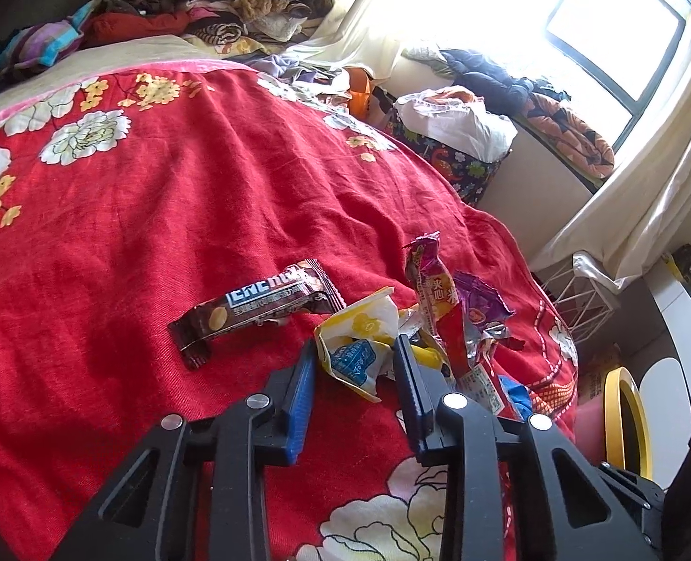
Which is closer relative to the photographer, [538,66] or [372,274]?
[372,274]

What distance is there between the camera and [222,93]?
1.009ft

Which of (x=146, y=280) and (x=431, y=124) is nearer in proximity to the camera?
(x=146, y=280)

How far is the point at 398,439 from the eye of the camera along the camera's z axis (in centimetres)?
11.7

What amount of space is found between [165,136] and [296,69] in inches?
41.45

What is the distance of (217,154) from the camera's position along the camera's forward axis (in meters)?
0.191

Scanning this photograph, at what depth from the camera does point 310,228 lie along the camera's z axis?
18.5 cm

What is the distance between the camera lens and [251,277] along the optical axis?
0.442 feet

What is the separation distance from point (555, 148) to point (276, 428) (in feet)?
4.918

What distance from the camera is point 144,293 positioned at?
0.103 m

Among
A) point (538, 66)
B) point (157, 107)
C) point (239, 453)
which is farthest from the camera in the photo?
point (538, 66)

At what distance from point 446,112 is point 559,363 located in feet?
3.070

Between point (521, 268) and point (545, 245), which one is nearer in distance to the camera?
point (521, 268)

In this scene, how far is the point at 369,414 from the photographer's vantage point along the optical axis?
11.9 cm

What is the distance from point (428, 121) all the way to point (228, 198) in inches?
37.69

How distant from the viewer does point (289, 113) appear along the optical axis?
1.019 ft

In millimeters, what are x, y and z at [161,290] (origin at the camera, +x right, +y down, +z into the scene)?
(-80, 4, 107)

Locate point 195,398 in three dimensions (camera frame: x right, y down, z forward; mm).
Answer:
(-56, 44, 91)

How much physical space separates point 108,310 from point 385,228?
0.629 feet

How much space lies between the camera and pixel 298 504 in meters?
0.086

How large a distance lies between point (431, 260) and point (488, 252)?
13.9 centimetres

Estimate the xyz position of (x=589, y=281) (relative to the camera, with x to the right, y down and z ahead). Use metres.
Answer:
(1.020, 0.004, 0.886)

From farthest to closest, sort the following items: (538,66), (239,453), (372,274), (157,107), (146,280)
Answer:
1. (538,66)
2. (157,107)
3. (372,274)
4. (146,280)
5. (239,453)
